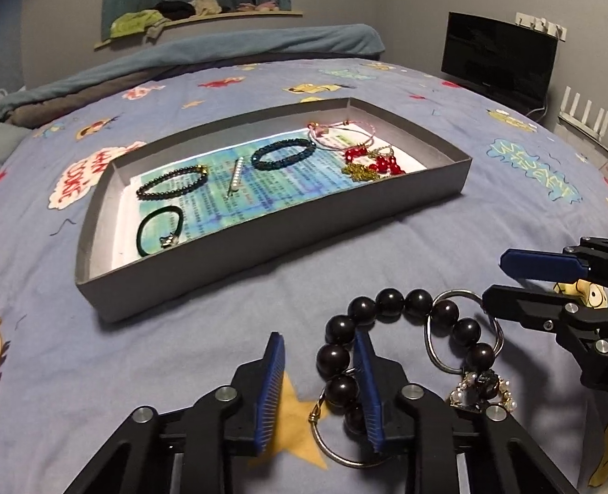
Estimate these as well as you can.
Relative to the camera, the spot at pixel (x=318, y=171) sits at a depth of 0.245 m.
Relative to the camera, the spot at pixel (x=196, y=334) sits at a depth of 0.129 m.
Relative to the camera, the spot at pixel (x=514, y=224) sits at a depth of 0.184 m.
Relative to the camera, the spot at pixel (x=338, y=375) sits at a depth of 0.108 m.
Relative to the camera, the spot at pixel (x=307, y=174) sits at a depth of 0.241 m.
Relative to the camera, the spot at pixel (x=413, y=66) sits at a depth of 1.672 m.
